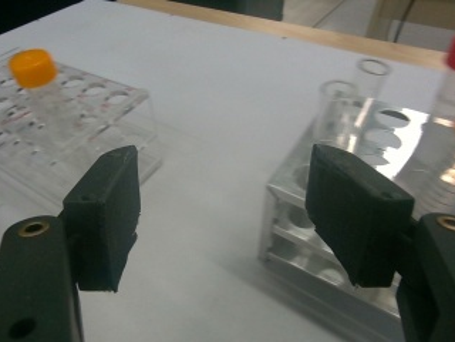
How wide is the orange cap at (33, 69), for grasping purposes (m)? 0.020 m.
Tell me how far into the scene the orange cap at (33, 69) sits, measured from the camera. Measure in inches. 5.9 in.
